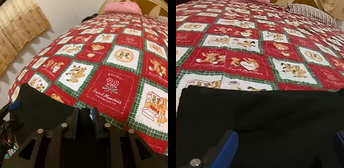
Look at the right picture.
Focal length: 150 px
- Where along the depth axis is the striped pillow at pixel (311,11), counting from the camera? Answer in a sentence.
- In this image, the depth of the striped pillow at pixel (311,11) is roughly 147.0 centimeters.
- 31 centimeters — is the surface at (302,120) closer than that to the camera?
- Yes.
- how far away is the surface at (195,89) from the camera in this shot
Answer in a sentence.
- From the viewpoint of this photo, the surface at (195,89) is 15.1 centimeters away.
- Which of the surface at (250,86) and the surface at (198,47) is at the front, depth-wise? Answer in a sentence.
- Of the two, the surface at (250,86) and the surface at (198,47), the one nearest the camera is the surface at (250,86).
